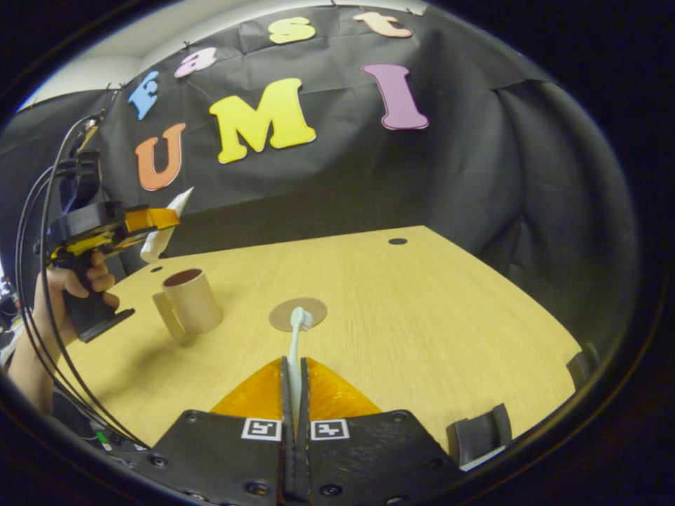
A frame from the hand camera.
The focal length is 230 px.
Question: How far apart are the wooden desktop near (410,317) and the round brown coaster near (282,315) in real space, point to point?
Answer: Roughly 18.4 centimeters in a straight line.

Question: How far apart are the beige handled cup near (190,303) and the spot at (278,183) in real space, point to point?
Answer: Roughly 53.3 centimeters in a straight line.

Question: How far apart are the spot at (181,309) and the spot at (377,261) in real space, point to point?
Answer: Roughly 38.6 centimeters in a straight line.

